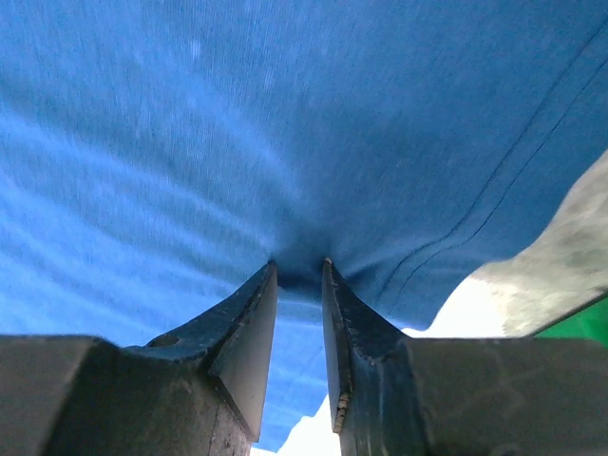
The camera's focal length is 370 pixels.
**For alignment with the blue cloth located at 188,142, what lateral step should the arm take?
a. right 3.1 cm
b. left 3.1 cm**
b

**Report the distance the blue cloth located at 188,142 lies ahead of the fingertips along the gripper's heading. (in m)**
0.008 m

